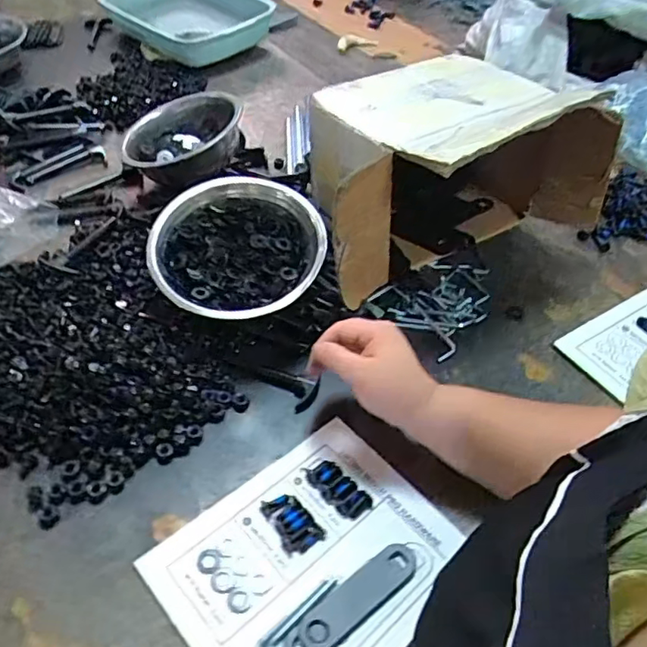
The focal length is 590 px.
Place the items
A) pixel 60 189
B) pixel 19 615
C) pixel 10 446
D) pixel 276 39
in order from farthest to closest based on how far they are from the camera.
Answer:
pixel 276 39 > pixel 60 189 > pixel 10 446 > pixel 19 615

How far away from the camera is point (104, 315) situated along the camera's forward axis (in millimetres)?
655

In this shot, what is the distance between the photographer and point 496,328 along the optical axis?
686 millimetres

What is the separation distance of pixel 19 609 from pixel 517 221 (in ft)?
2.296

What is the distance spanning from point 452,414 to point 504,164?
1.412 ft

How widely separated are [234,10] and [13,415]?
1.025 metres

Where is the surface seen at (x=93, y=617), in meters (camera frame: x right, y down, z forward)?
(-0.179, 0.229, 0.459)

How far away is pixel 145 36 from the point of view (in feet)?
3.789

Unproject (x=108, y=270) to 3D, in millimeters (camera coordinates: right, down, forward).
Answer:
(-260, -64, 712)

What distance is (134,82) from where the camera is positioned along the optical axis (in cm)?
102.9

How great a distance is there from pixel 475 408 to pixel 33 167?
73.1cm

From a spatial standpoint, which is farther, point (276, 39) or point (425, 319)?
point (276, 39)

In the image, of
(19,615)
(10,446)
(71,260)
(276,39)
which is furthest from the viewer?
(276,39)

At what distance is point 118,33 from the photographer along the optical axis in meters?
1.230

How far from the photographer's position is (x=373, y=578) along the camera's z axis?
1.574 feet

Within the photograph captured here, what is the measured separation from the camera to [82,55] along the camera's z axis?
122.3cm

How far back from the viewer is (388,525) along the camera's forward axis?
1.686 feet

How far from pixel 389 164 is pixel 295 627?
16.90 inches

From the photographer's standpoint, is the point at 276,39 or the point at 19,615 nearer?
the point at 19,615

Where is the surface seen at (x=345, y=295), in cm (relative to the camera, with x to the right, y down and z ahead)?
(2.5, -3.1, 66.3)

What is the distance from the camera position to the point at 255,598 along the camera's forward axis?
0.474 m

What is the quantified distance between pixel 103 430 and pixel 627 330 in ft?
1.913

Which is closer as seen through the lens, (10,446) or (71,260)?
(10,446)
